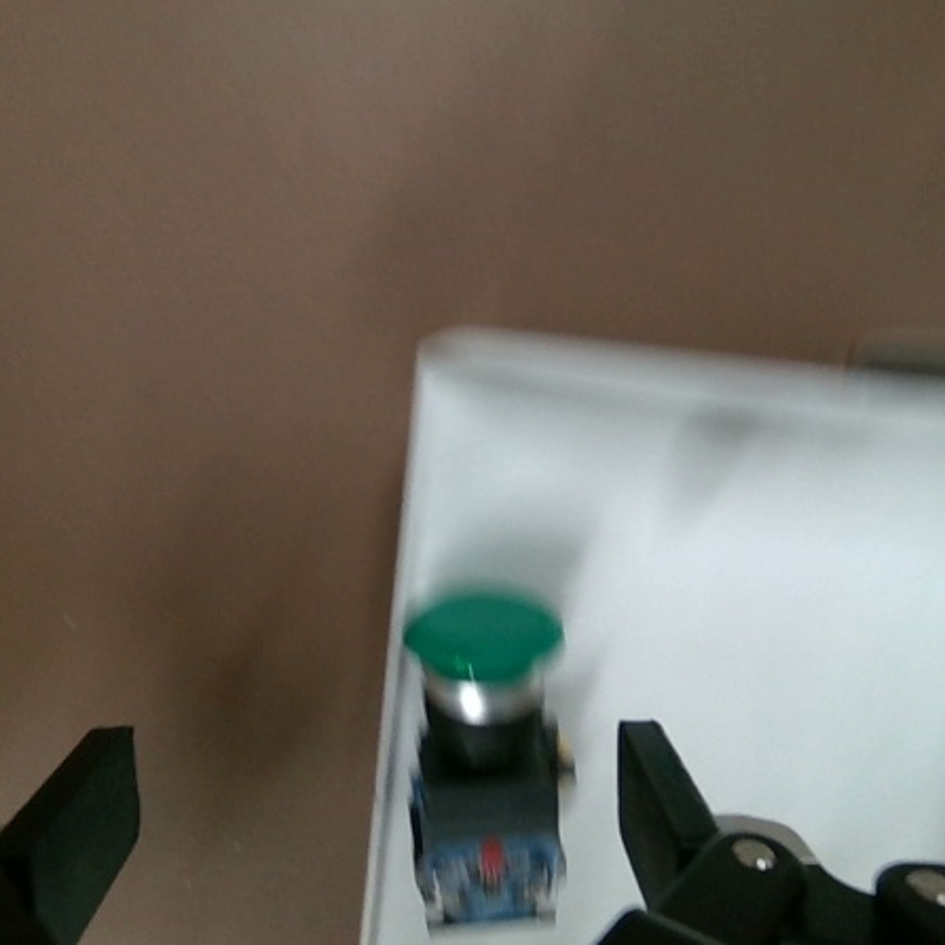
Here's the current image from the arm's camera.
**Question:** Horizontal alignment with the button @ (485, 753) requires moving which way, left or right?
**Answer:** right

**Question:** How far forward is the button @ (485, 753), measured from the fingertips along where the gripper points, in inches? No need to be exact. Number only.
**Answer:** 3

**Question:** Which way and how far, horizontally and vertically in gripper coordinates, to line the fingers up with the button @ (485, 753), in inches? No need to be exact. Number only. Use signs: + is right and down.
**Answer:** (1, 2)

